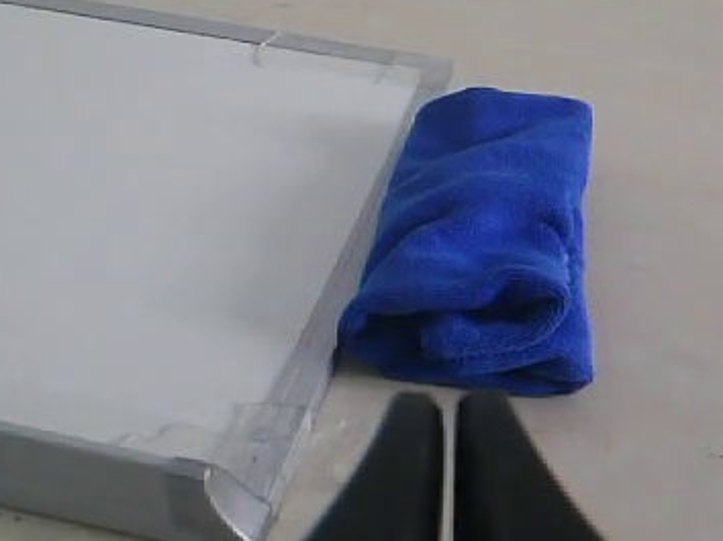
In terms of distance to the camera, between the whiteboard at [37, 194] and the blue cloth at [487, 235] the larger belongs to the whiteboard.
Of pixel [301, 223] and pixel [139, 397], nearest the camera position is pixel [139, 397].
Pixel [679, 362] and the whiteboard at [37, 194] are 27 centimetres apart.
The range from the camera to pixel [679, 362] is 37 centimetres.
